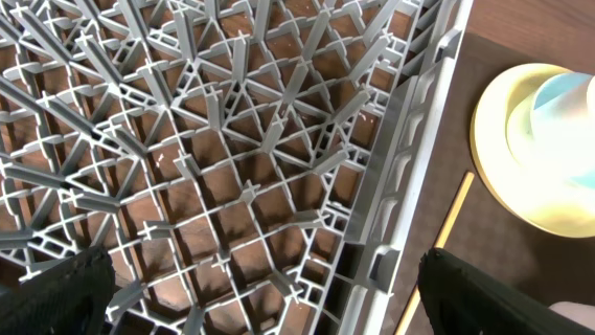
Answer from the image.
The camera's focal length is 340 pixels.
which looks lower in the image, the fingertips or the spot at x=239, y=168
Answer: the fingertips
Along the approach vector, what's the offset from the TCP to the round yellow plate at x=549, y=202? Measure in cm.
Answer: ~22.0cm
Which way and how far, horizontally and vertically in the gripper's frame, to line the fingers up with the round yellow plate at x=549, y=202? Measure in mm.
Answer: 300mm to the right; 135mm down
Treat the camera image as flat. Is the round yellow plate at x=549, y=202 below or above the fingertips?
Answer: above
